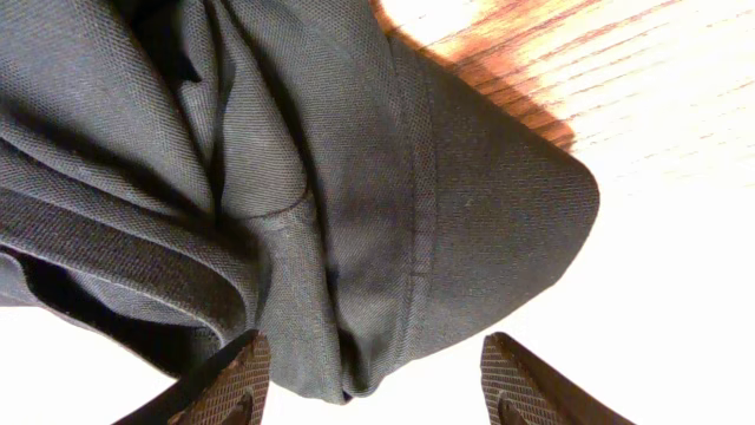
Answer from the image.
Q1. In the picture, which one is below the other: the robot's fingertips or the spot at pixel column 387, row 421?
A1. The spot at pixel column 387, row 421

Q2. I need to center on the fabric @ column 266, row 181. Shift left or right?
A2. Left

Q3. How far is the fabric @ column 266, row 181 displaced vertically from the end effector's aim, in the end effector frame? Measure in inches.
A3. Up by 1 in

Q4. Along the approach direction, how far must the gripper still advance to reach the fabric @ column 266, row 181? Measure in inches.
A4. ~2 in

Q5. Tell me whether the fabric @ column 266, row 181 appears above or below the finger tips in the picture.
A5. Above

